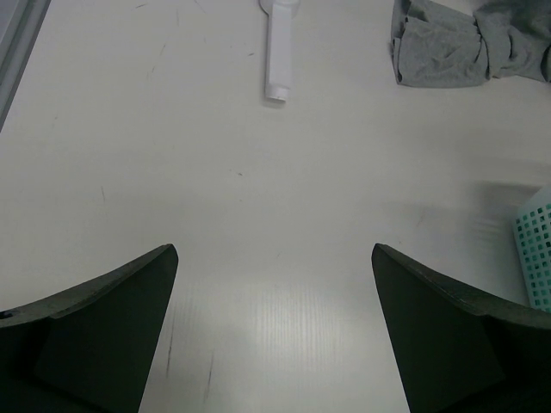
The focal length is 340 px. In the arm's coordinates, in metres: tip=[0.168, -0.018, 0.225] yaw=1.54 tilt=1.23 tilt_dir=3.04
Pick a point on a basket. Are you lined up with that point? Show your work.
Basket: at (536, 258)
Going straight down, the gripper lands at: (238, 297)
Offset right in the image ≈ 0.357 m
Offset up in the image ≈ 0.046 m
Image right, in the arm's axes = (cos(yaw), sin(yaw)) = (cos(1.54), sin(1.54)) = (0.031, 1.000)
Image up, in the arm's axes = (-sin(yaw), cos(yaw)) = (-1.000, 0.031)
Move = offset right × image right + offset up × image up = 0.357 × (0.031, 1.000) + 0.046 × (-1.000, 0.031) = (-0.035, 0.358) m
Goal = tip + move = (0.168, -0.018) + (-0.035, 0.358) = (0.133, 0.340) m
Length of the move = √((-0.035)² + 0.358²) = 0.360 m
Lined up (within 0.02 m)? 0.360 ≥ 0.02, so no
